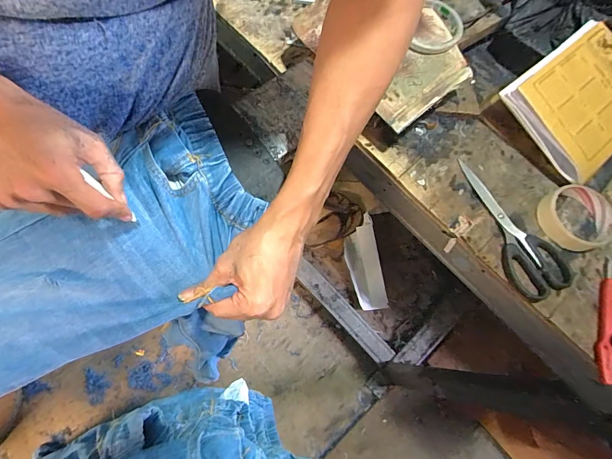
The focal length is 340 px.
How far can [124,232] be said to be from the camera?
0.345m

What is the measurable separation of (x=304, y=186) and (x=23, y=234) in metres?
0.291

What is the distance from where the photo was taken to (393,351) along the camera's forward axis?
1.202 m

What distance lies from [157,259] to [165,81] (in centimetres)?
18.6

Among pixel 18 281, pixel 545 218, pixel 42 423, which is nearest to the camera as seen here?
pixel 18 281

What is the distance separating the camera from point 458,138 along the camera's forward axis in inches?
19.81

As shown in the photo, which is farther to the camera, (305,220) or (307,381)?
(307,381)

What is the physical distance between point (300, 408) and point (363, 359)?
0.270m

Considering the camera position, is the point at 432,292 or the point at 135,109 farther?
the point at 432,292

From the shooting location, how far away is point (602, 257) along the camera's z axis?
47.8 centimetres

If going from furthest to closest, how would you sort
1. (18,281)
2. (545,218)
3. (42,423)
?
1. (42,423)
2. (545,218)
3. (18,281)

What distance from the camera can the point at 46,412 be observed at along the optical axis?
1043mm

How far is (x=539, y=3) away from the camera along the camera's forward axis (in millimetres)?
525

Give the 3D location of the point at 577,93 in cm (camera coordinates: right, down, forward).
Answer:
(33.9, -17.2, 48.0)

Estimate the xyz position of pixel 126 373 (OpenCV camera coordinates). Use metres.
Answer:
(-0.610, 0.490, 1.100)

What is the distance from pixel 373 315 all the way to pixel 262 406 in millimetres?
531

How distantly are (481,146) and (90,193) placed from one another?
1.582 ft

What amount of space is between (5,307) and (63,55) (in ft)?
0.805

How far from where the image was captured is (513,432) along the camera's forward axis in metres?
1.201

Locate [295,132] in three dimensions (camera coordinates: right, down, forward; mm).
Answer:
(-14, -116, 414)

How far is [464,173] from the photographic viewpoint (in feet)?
1.607

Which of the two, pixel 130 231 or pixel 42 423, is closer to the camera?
pixel 130 231

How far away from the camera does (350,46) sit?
297mm
